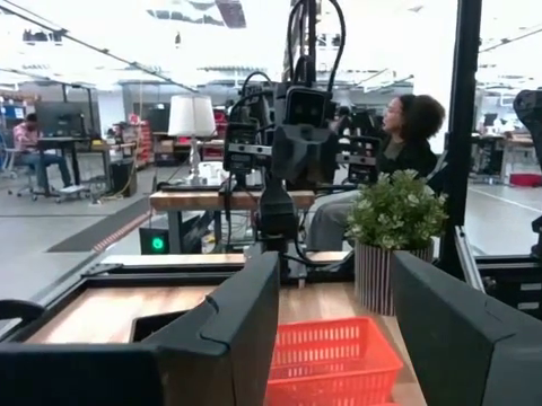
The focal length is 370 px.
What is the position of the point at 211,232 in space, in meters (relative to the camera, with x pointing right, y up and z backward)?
(-0.418, -0.216, -2.686)

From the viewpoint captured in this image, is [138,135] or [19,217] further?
[138,135]

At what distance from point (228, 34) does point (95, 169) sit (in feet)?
8.867

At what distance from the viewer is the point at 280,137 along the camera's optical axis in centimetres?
42.5

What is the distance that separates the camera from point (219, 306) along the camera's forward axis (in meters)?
0.071

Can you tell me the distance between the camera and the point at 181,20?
16.083 feet

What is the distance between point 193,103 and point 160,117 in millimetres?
3353

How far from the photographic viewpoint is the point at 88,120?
5.193 metres

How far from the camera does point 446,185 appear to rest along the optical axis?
68.4cm

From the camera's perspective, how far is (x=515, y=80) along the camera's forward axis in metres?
4.364

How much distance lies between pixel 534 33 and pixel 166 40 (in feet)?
15.248

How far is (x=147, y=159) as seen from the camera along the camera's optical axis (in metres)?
5.375

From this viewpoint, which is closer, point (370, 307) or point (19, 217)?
point (370, 307)

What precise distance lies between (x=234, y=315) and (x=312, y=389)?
35.8 centimetres

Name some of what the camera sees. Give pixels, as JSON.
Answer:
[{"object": "person", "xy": [411, 129]}]

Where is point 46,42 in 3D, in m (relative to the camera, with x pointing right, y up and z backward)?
(-2.959, 2.138, -5.139)

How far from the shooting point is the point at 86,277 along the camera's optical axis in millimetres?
752

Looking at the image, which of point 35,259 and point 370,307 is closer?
point 370,307
